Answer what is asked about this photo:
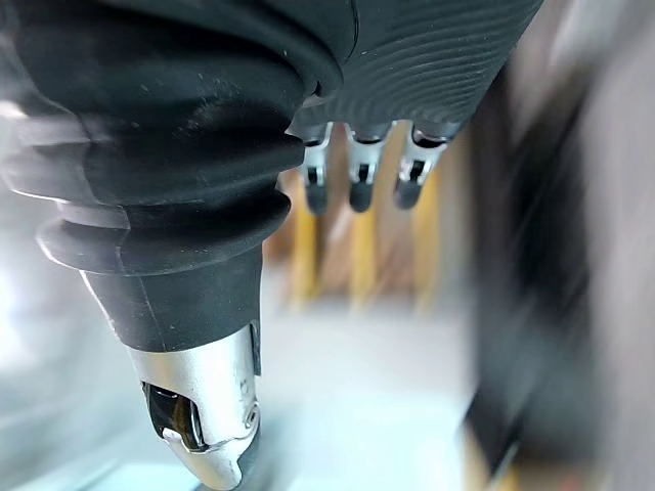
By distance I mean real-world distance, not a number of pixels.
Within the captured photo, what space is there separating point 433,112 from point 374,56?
0.046 metres

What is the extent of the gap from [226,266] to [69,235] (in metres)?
0.031

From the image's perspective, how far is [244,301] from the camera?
8.1cm

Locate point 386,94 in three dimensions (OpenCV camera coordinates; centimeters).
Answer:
(1.8, -4.5, 8.5)

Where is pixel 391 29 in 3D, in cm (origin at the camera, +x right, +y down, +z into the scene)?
(1.4, -4.5, 6.1)

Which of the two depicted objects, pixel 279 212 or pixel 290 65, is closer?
pixel 290 65

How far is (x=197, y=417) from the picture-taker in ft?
0.295

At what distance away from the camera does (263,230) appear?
73mm

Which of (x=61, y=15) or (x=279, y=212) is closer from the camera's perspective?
(x=61, y=15)

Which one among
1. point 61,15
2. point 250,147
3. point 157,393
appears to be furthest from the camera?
point 157,393

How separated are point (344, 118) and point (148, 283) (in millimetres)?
74

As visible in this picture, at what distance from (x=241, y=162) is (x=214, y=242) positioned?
18mm

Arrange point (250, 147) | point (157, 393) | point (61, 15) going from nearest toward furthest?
1. point (61, 15)
2. point (250, 147)
3. point (157, 393)

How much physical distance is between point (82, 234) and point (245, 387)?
61 millimetres

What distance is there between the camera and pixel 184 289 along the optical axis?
70 mm

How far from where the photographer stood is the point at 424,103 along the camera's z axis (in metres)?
0.097

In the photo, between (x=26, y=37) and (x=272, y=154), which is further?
(x=272, y=154)

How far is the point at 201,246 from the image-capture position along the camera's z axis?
62 mm

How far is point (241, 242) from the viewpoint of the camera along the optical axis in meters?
0.068

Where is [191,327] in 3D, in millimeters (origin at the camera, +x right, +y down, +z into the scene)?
(-32, 17, 76)

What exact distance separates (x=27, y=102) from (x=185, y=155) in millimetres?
23

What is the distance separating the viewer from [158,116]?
47mm

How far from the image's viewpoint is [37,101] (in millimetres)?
44
